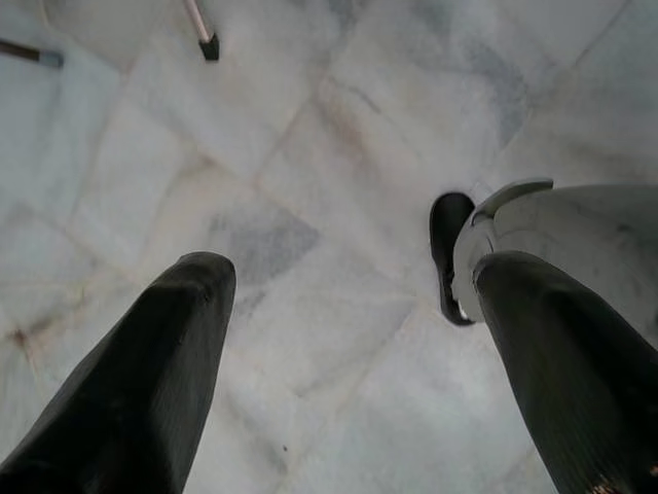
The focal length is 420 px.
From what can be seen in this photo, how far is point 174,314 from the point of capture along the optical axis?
0.068 meters

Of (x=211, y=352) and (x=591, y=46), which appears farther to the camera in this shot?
(x=591, y=46)

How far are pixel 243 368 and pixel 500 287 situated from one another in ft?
2.115

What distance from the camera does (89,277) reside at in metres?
0.712

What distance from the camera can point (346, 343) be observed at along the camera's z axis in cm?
64.7

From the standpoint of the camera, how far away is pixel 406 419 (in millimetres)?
643

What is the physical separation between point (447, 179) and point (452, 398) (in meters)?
0.327

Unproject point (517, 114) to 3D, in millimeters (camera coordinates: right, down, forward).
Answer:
(257, -186, 575)

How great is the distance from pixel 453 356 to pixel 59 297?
672 millimetres

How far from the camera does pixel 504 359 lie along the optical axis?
0.302ft

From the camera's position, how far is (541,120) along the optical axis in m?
0.571

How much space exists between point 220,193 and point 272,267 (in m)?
0.142

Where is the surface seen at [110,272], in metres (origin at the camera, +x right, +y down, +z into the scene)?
(-0.376, 0.040, 0.703)

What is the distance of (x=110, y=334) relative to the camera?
0.064 meters

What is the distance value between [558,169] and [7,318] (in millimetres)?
946

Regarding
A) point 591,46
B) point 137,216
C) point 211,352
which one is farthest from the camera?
point 137,216

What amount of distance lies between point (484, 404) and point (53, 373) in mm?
738

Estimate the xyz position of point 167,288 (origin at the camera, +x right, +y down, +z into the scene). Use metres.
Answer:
(-0.030, 0.007, 0.074)

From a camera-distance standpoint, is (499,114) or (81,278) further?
(81,278)

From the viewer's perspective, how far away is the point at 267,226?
649 millimetres

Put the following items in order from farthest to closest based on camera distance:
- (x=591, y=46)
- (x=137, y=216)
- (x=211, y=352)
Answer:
1. (x=137, y=216)
2. (x=591, y=46)
3. (x=211, y=352)

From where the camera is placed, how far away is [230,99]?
0.637m
